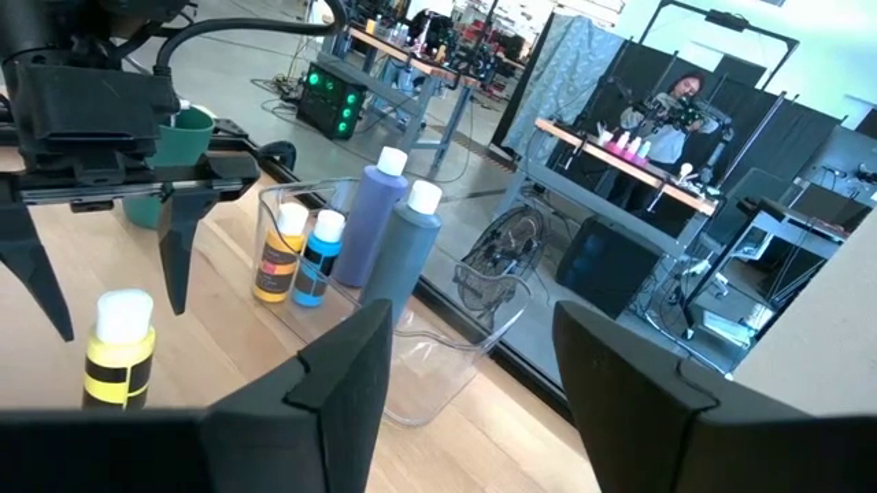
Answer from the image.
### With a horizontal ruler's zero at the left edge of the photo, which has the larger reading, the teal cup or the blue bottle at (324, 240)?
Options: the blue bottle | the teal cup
the blue bottle

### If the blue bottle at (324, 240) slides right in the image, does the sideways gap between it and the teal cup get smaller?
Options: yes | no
no

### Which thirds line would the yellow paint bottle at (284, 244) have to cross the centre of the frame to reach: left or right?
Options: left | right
right

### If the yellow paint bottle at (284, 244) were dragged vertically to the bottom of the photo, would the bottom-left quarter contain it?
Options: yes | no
yes

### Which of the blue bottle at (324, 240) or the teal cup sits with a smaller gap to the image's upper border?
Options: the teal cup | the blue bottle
the teal cup

